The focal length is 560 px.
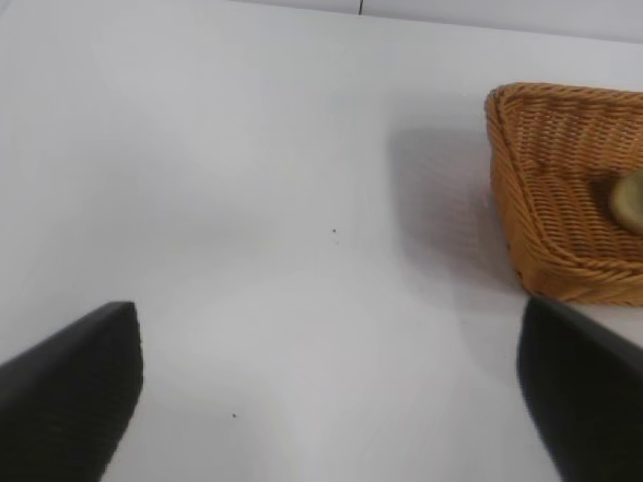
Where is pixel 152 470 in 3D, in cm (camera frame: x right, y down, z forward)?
(-10.0, 13.6, 34.6)

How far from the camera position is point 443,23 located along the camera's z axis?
26.08 inches

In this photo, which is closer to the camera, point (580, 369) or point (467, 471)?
point (580, 369)

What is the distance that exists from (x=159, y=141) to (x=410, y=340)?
0.917 ft

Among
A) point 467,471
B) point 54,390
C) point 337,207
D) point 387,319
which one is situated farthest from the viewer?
point 337,207

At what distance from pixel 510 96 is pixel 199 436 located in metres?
0.34

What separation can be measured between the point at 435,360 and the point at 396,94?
289mm

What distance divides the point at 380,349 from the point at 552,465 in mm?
132

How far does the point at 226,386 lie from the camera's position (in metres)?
0.38

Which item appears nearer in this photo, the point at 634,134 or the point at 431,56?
the point at 634,134

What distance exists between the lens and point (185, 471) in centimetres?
34.7

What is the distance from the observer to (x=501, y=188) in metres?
0.44

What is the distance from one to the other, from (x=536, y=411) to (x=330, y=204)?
37.0 centimetres

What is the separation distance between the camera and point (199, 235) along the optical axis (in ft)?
1.47

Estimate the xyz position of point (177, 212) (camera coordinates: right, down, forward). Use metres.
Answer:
(-0.116, -0.023, 0.460)

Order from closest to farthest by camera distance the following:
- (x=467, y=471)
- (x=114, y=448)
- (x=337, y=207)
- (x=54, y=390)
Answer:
(x=54, y=390), (x=114, y=448), (x=467, y=471), (x=337, y=207)

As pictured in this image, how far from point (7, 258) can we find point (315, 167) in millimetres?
250

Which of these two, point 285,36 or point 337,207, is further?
point 285,36

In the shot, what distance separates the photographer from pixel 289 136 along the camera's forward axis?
52.3cm

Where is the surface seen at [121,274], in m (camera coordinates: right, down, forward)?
(-0.146, 0.025, 0.422)

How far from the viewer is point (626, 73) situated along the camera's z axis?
63.1cm

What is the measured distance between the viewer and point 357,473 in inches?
13.95

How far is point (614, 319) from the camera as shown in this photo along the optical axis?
0.43m
